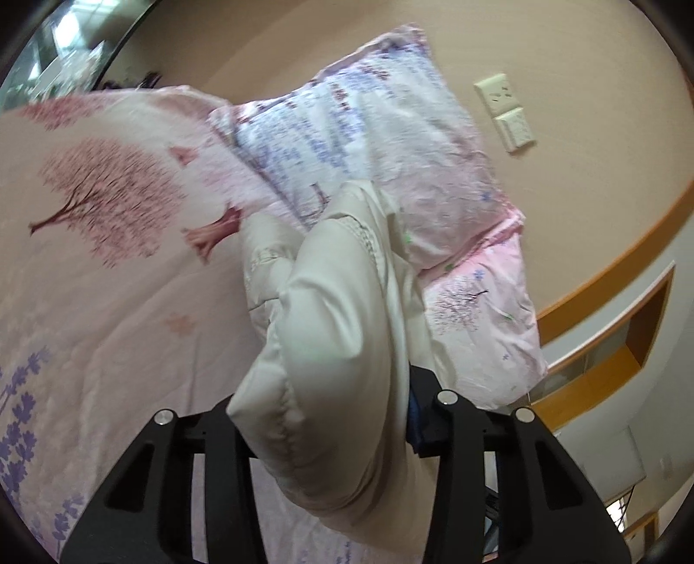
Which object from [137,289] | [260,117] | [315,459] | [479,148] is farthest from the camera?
[479,148]

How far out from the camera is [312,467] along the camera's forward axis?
66 millimetres

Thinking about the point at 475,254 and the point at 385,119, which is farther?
the point at 475,254

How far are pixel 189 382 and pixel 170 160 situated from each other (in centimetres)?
21.9

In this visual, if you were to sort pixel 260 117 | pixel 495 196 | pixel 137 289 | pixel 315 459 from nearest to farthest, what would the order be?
pixel 315 459 → pixel 137 289 → pixel 260 117 → pixel 495 196

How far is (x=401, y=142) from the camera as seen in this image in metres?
0.387

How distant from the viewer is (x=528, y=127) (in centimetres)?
42.5

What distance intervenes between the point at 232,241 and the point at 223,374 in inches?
5.44

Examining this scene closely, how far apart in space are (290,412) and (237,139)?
0.407 m

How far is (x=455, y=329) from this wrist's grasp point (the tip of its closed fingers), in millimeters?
487

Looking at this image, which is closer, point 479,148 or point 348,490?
point 348,490

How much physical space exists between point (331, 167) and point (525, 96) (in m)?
0.498

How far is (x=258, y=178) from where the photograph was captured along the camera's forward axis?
36.2 centimetres

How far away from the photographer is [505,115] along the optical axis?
421 mm

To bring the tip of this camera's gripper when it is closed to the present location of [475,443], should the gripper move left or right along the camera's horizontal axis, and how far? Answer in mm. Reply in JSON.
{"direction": "right", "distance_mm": 36}

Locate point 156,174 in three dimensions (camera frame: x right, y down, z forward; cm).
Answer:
(-17.8, -10.2, 18.9)

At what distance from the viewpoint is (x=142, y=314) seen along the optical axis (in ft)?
0.444

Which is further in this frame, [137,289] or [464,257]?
[464,257]

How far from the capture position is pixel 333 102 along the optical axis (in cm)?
36.2

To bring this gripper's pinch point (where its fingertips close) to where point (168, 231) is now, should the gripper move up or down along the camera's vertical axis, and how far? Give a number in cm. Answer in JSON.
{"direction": "up", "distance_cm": 7.7}

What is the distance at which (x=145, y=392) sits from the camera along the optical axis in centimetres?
11.3

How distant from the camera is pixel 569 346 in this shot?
76.6cm

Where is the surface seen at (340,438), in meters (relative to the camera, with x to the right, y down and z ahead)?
(-0.001, 0.044, 0.066)

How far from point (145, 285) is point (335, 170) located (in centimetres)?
31.1

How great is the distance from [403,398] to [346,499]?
0.046m

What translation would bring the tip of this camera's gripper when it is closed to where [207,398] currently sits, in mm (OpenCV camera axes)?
(-93, 44, 20)

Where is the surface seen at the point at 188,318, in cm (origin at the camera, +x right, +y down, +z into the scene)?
(-11.5, 2.6, 16.9)
